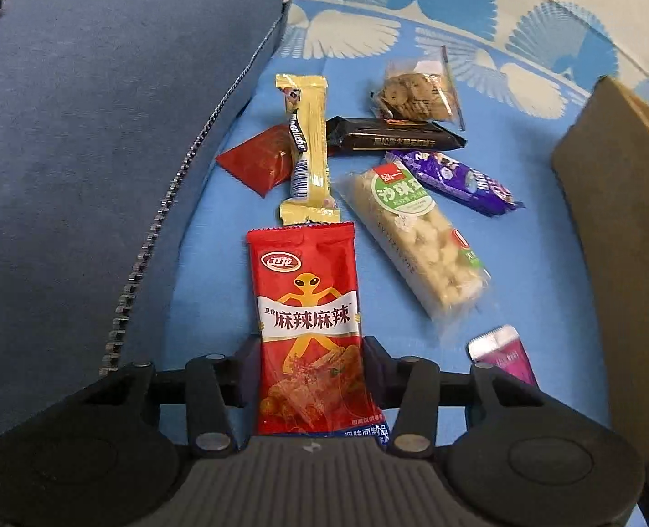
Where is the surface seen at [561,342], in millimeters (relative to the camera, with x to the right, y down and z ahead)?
(174, 58, 199)

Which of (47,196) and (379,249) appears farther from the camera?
(379,249)

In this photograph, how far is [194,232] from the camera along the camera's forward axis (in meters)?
0.212

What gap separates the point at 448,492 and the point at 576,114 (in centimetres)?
61.5

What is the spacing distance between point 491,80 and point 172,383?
52.3cm

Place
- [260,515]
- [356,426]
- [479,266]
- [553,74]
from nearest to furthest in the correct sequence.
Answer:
1. [260,515]
2. [356,426]
3. [479,266]
4. [553,74]

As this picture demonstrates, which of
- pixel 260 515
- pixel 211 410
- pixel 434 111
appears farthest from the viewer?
pixel 434 111

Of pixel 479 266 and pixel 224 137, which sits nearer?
pixel 479 266

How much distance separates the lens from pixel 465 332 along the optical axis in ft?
0.639

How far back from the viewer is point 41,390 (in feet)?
0.260

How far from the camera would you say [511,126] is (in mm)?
341

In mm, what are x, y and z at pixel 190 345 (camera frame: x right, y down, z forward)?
(-73, 45, 171)

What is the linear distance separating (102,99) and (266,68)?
29.4 centimetres

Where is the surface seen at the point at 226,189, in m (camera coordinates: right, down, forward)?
(-0.070, -0.053, 0.234)

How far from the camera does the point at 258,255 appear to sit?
6.80 inches

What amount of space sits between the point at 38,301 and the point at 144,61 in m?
0.117

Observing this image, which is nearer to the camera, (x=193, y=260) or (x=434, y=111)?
(x=193, y=260)

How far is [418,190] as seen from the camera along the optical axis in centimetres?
21.2

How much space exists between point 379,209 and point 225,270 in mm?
100

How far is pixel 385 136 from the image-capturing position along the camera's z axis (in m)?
0.249

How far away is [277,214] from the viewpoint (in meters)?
0.225

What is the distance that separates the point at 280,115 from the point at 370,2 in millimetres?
297

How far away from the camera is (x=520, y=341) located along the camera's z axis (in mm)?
189
